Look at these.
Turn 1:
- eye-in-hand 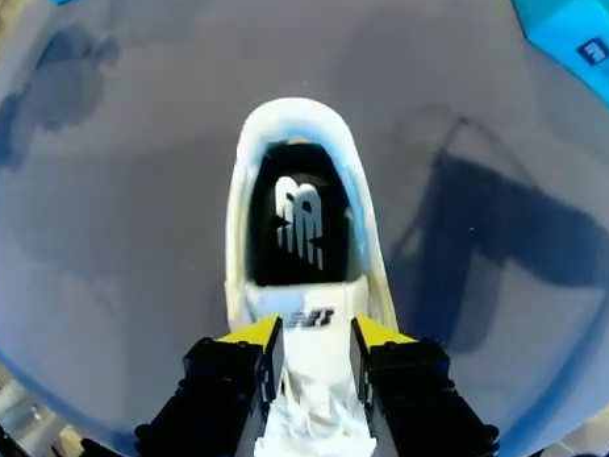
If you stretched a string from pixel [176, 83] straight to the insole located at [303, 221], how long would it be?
18 cm
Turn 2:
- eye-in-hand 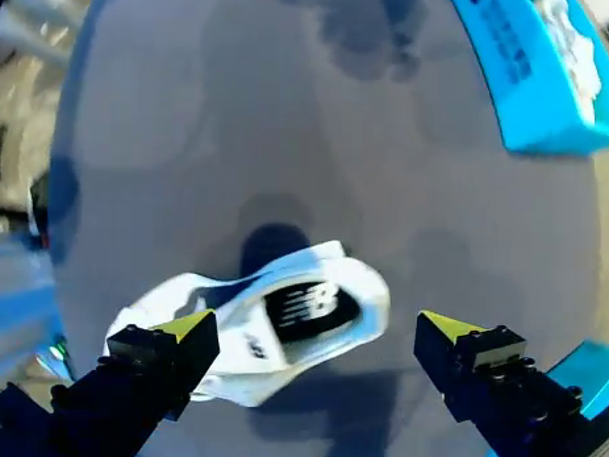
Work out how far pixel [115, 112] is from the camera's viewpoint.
27 cm
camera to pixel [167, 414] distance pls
6 cm
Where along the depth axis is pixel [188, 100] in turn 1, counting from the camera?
21 cm
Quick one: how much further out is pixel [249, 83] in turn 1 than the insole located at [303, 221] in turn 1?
4 cm
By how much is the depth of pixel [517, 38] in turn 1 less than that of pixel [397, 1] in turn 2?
7 cm
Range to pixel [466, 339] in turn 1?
22 cm
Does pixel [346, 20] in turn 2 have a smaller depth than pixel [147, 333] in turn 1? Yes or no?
no
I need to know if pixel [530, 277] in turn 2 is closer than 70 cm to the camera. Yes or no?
yes
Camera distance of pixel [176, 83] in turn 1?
21 cm
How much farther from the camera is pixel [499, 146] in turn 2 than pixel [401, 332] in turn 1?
8 cm
